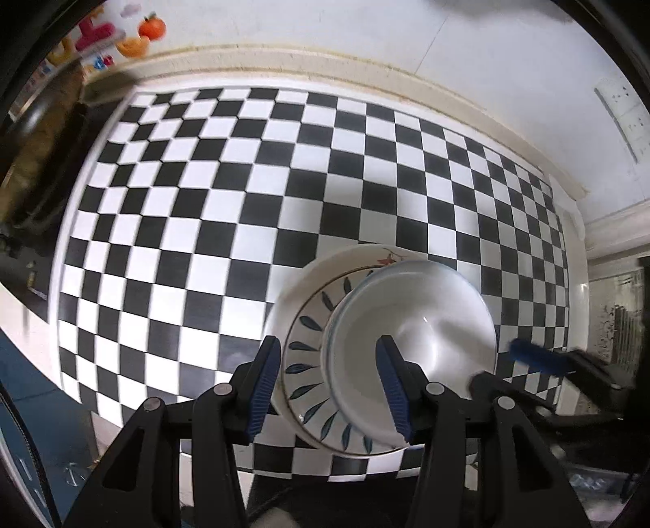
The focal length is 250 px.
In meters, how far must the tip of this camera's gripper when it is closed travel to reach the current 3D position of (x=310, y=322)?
0.081

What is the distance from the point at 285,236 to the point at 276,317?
0.094 m

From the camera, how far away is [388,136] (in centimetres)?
30.0

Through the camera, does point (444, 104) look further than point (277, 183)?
Yes

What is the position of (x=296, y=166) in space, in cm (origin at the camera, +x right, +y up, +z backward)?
(-3.5, 12.9, -27.2)

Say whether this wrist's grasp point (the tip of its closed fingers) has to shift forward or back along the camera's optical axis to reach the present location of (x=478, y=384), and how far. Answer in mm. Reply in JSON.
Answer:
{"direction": "back", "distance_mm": 19}

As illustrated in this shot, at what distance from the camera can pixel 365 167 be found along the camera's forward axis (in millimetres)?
285

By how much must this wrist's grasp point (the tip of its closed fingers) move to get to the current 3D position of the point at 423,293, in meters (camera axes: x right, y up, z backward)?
(0.067, 0.023, -0.031)

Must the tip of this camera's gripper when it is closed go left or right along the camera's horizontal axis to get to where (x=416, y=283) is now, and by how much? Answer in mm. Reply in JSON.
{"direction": "right", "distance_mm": 59}

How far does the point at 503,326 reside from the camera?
280 millimetres

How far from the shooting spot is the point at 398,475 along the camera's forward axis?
0.228 meters

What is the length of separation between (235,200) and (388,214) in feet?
0.573

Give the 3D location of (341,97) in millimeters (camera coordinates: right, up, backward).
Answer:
(23, 266, -302)

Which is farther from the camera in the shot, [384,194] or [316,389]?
[384,194]

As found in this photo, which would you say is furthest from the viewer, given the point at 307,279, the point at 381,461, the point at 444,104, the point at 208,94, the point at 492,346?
the point at 444,104

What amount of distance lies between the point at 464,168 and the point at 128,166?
0.494 meters

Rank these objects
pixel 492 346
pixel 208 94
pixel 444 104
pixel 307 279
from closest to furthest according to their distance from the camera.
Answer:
pixel 492 346, pixel 307 279, pixel 208 94, pixel 444 104

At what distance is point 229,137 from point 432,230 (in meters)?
0.284

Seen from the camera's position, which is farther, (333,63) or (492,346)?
(333,63)

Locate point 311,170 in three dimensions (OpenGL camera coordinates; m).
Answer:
(-0.017, 0.123, -0.274)

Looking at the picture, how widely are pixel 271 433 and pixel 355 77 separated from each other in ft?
1.641

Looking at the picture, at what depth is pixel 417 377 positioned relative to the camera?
0.271 feet

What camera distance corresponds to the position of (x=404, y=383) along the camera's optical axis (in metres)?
0.080

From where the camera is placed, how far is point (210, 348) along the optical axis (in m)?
0.227

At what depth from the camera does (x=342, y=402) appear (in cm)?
12.0

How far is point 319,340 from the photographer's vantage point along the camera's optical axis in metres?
0.221

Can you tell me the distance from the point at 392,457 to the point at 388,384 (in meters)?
0.227
